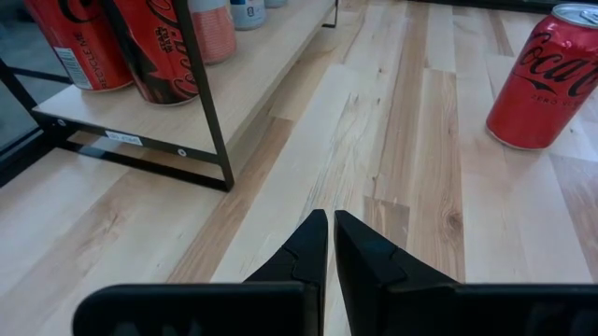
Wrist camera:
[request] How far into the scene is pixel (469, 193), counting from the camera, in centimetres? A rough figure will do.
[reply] 27 cm
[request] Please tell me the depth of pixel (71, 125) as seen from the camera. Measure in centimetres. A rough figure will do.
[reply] 27 cm
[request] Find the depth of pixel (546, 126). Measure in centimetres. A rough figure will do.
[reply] 28 cm
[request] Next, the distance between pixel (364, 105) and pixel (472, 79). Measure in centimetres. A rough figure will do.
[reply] 17 cm
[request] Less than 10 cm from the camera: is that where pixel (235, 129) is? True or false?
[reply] false
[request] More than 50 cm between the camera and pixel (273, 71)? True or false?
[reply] false
